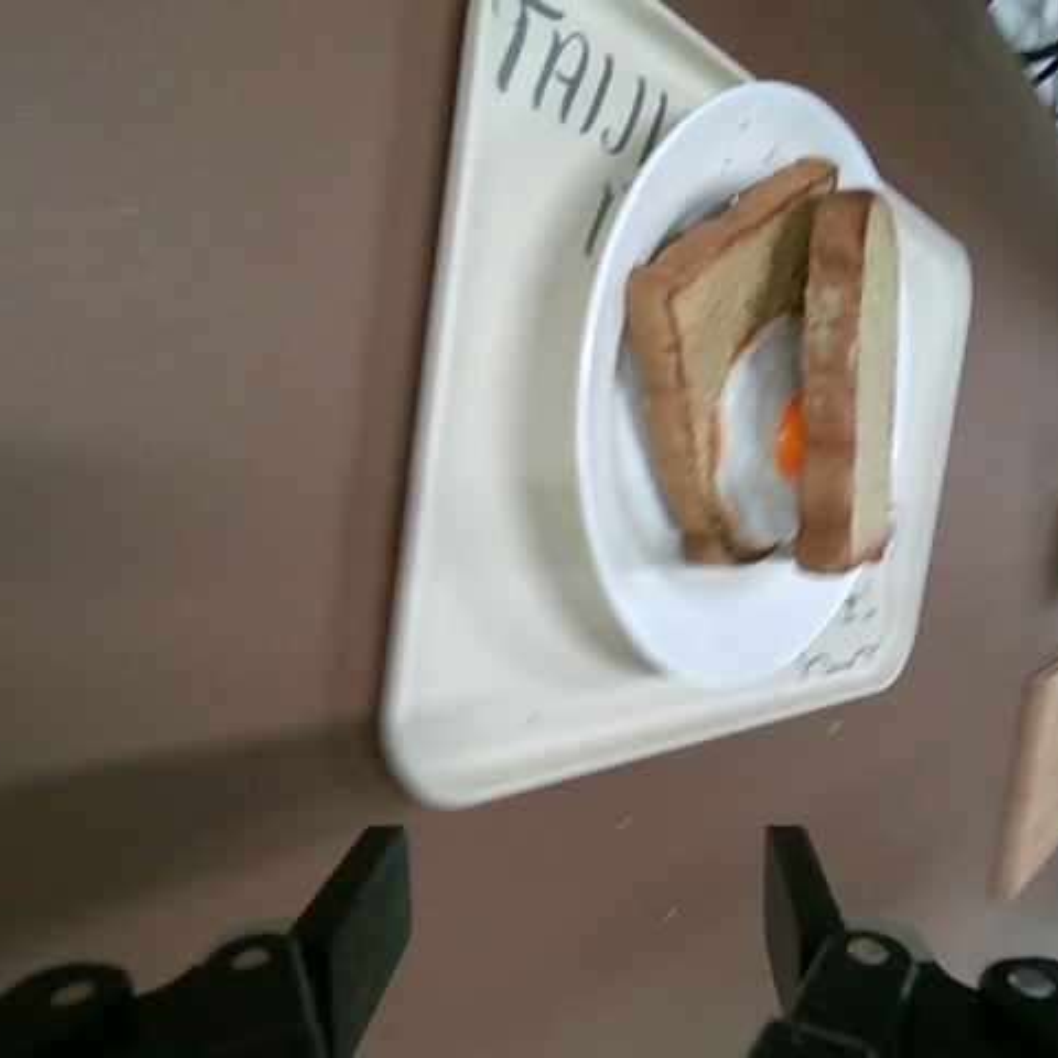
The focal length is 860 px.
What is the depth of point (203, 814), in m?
0.216
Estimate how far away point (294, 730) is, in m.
0.232
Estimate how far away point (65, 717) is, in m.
0.188
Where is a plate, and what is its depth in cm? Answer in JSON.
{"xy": [677, 609], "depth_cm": 34.7}
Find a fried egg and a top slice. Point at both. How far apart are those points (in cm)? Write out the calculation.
Fried egg: pixel (757, 439), depth ≈ 32.5 cm
Top slice: pixel (849, 373), depth ≈ 29.3 cm
Difference across the image ≈ 3.4 cm
Depth difference = 32.5 - 29.3 = 3.2 cm
Straight-line distance = √(difference across the image² + depth difference²) = √(3.4² + 3.2²) = 4.7 cm
